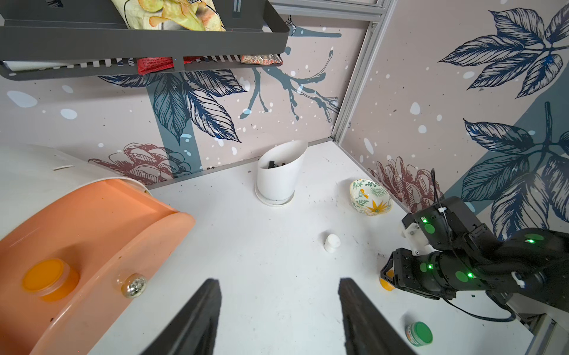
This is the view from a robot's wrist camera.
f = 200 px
Compare the depth of the spot at <177, 21> and the spot at <205, 251>. Which is farther?
A. the spot at <205, 251>
B. the spot at <177, 21>
A

Looking at this photo, is the spot at <369, 250> or the pulled-out peach drawer located at <92, 214> farther from where the picture was taken?
A. the spot at <369, 250>
B. the pulled-out peach drawer located at <92, 214>
A

What is the true 3D distance from the spot at <369, 250> to the spot at <143, 137>?
A. 633.7 centimetres
B. 65.2 centimetres
C. 139.1 centimetres
D. 296.9 centimetres
B

Pick the farther one: the spot at <420, 99> or the spot at <63, 139>.
A. the spot at <420, 99>
B. the spot at <63, 139>
A

Estimate the real-world distance between the spot at <454, 11> and the pulled-out peach drawer located at <92, 214>.
A. 174.2 centimetres
B. 38.7 centimetres
C. 82.1 centimetres
C

What's the as-the-crow-flies distance from the spot at <63, 139> to the spot at <205, 251>?
A. 72.3 centimetres
B. 38.6 centimetres
C. 253.5 centimetres
D. 135.4 centimetres
B

